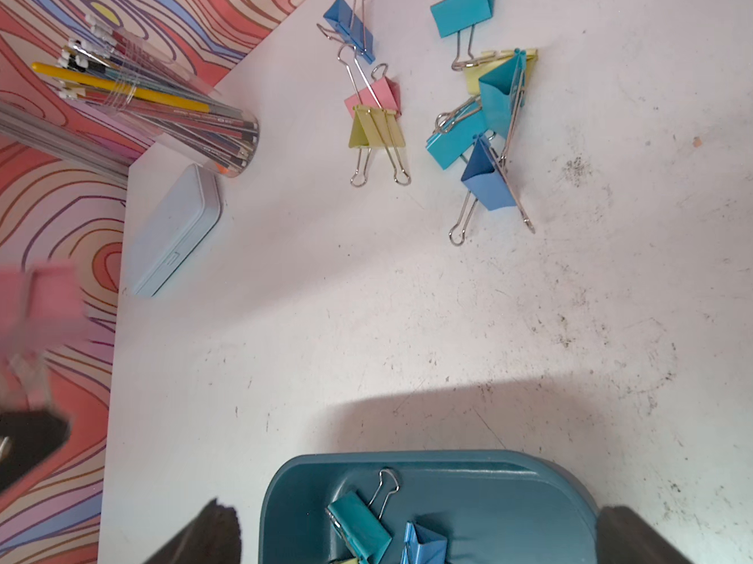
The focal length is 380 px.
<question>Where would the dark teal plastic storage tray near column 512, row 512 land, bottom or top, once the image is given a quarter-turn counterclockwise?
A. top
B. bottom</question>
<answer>A.</answer>
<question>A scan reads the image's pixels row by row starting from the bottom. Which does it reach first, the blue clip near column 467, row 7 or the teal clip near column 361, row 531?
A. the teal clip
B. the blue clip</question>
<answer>A.</answer>
